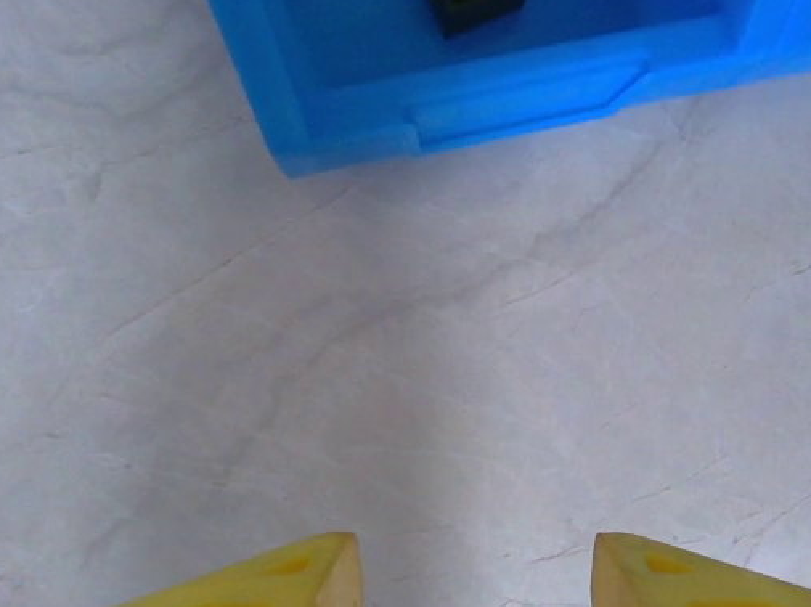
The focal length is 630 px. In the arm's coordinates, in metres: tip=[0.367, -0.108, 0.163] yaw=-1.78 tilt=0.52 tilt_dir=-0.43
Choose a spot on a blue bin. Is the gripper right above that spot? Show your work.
Blue bin: pixel (357, 63)
Going straight down, the gripper lands at: (425, 444)
Error right in the picture ≈ -0.025 m
Error up in the picture ≈ 0.139 m
Picture right, in the arm's axes = (cos(yaw), sin(yaw)) = (cos(-1.78), sin(-1.78)) = (-0.208, -0.978)
Picture up, in the arm's axes = (-sin(yaw), cos(yaw)) = (0.978, -0.208)
Move = error right · picture right + error up · picture up = -0.025 · (-0.208, -0.978) + 0.139 · (0.978, -0.208) = (0.141, -0.004) m
Goal = tip + move = (0.367, -0.108) + (0.141, -0.004) = (0.508, -0.112) m
Length of the move = √(0.141² + (-0.004)²) = 0.141 m
Lined up (within 0.02 m)? 0.141 ≥ 0.02, so no
